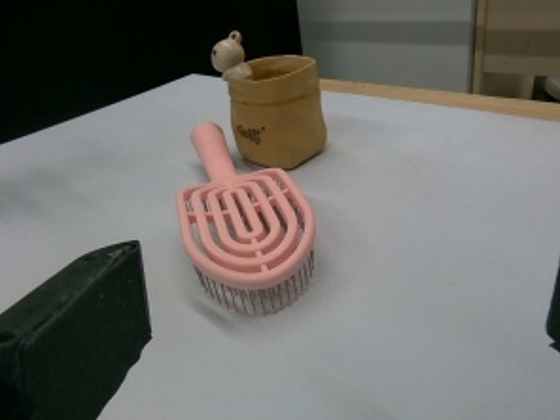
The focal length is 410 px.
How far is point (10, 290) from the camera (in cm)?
26.9
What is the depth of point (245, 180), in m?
0.277
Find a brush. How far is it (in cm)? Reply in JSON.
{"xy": [246, 233], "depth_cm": 22.2}
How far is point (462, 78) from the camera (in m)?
1.415
